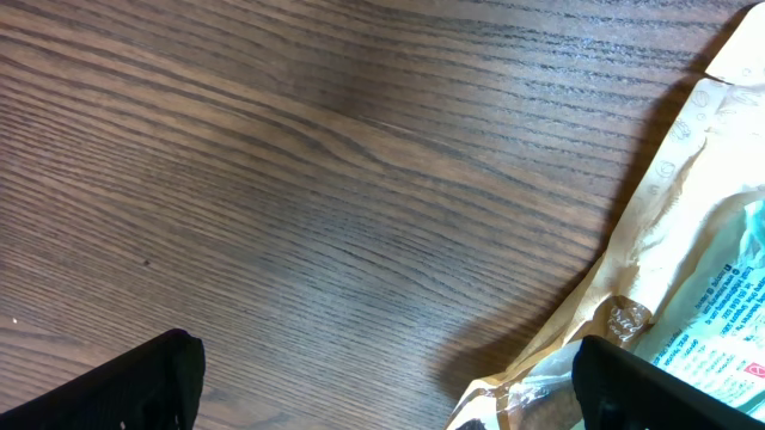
From the hand camera, give the crinkled tan packet's vertical offset from the gripper centerline. Measure in centimeters. Answer in a sentence. Answer: Seen from the wrist camera, the crinkled tan packet sits off the gripper axis vertically, at 2.5 centimetres up.
Is the crinkled tan packet left or right of the gripper, and by how much, in centimeters? Answer in a sentence. Answer: Lining my fingers up with the crinkled tan packet takes a sideways move of 11.6 centimetres to the right.
